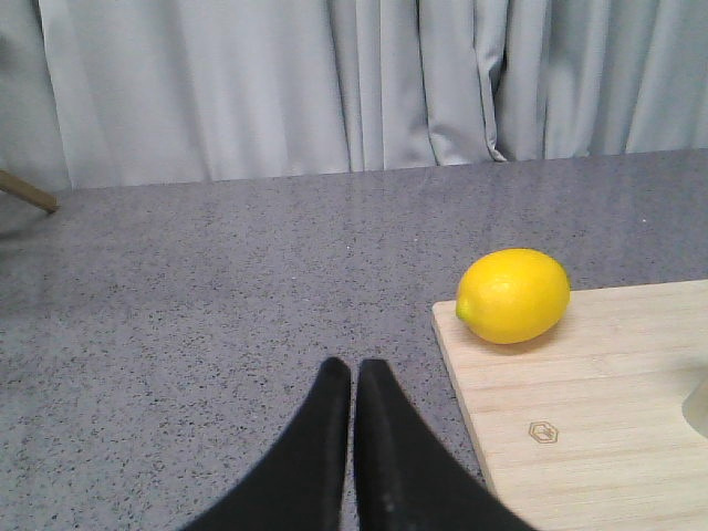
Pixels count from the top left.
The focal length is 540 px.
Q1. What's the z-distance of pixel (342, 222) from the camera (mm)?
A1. 619 millimetres

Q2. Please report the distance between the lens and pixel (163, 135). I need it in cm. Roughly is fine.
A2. 70 centimetres

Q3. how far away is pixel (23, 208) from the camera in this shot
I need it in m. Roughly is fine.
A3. 0.69 metres

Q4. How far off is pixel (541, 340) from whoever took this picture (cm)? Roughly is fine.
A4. 40 centimetres

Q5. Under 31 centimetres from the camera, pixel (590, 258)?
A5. no

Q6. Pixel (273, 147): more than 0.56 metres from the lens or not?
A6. yes

